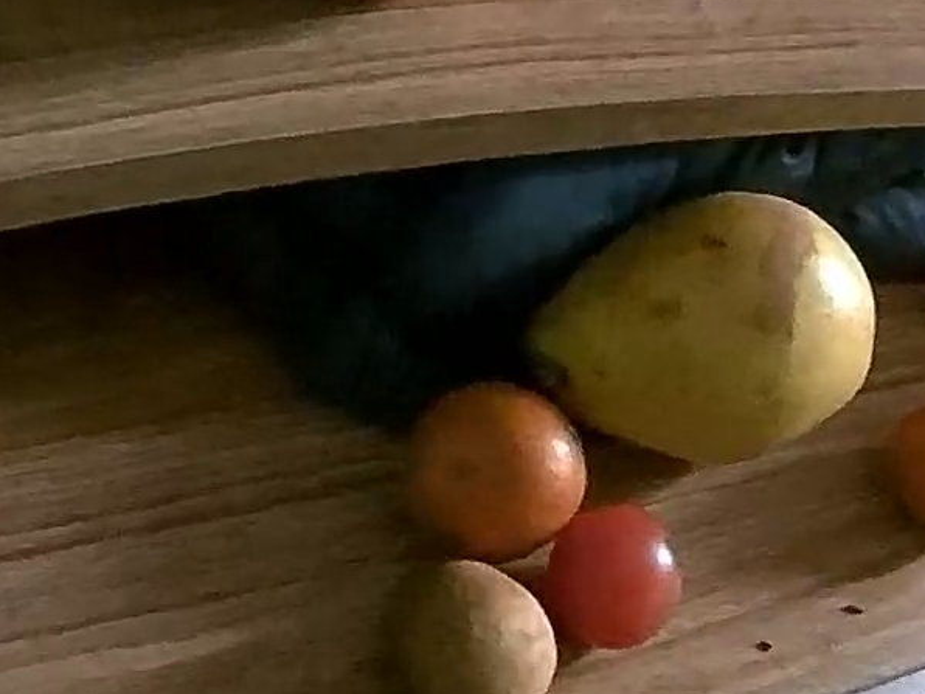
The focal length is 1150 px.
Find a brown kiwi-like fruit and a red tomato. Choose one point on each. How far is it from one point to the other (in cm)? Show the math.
Brown kiwi-like fruit: at (474, 645), depth ≈ 18.4 cm
Red tomato: at (613, 575), depth ≈ 19.5 cm
Difference in the image plane ≈ 2.8 cm
Depth difference = 19.5 - 18.4 = 1.1 cm
Distance = √(difference in the image plane² + depth difference²) = √(2.8² + 1.1²) = 3.0 cm
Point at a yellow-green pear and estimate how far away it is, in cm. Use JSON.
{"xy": [711, 323], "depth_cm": 19.2}
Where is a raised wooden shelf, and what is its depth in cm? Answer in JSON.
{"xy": [323, 83], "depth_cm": 18.3}
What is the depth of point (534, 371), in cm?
20.3
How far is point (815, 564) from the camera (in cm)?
21.9
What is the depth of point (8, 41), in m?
0.183
